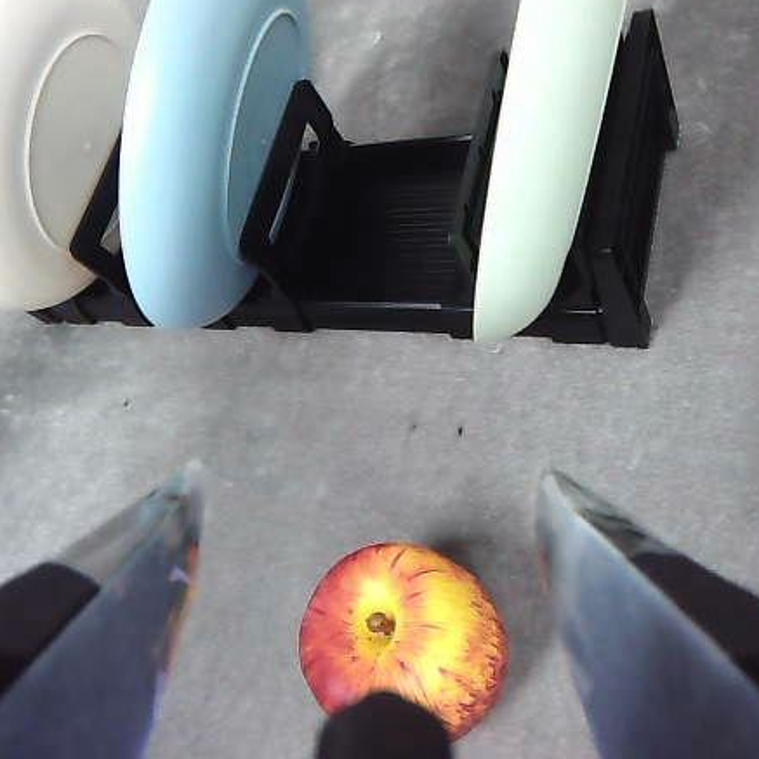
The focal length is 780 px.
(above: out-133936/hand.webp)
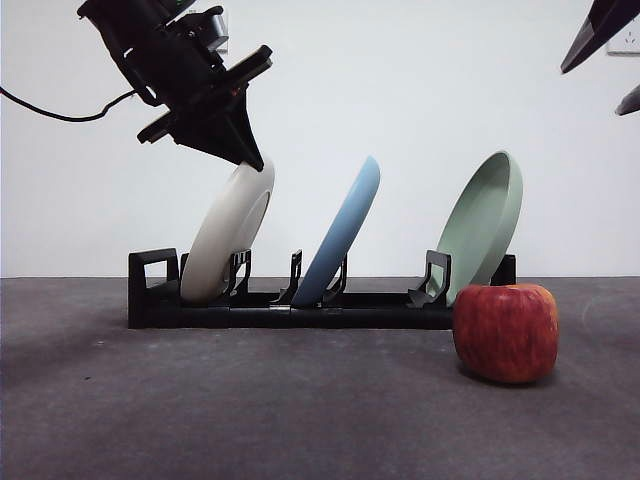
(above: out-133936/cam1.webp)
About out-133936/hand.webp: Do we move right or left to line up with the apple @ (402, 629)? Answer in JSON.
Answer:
{"answer": "right"}
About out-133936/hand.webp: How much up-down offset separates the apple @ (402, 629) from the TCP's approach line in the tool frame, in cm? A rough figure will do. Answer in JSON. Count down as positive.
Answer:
{"down_cm": 12}
